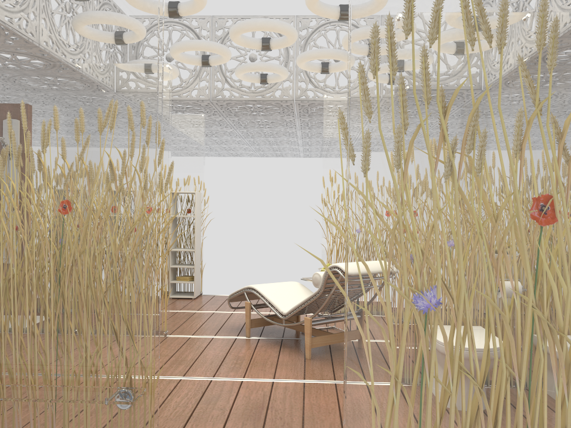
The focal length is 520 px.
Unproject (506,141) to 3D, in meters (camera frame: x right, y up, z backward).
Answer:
(0.49, 0.16, -1.15)

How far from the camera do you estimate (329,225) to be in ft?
20.2

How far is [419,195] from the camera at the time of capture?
1155 millimetres

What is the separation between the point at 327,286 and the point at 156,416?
6.51 feet

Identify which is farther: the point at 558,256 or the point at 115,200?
the point at 115,200

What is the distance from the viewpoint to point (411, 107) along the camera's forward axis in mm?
1156

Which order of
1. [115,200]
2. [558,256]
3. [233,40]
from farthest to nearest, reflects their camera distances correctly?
[233,40], [115,200], [558,256]

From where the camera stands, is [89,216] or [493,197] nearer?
[493,197]

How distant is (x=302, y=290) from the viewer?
510 centimetres

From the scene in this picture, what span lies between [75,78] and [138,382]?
1462 mm

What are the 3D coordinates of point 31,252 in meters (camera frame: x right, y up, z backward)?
(-1.20, -0.18, -2.48)

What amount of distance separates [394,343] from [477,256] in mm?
267

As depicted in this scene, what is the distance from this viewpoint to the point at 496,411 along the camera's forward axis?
1.15 m

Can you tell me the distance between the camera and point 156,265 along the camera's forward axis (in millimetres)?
2491

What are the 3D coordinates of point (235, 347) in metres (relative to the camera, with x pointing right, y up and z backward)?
(-0.44, -1.18, -4.60)

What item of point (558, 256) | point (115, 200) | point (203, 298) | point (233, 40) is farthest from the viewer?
point (203, 298)

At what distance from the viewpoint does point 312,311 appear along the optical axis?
467 cm

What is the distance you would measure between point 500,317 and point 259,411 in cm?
230

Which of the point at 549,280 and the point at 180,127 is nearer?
the point at 549,280

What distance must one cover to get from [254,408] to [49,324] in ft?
4.42

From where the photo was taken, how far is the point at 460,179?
3.78ft

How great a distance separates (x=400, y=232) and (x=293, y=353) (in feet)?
11.5

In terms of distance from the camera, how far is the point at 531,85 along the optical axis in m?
1.14
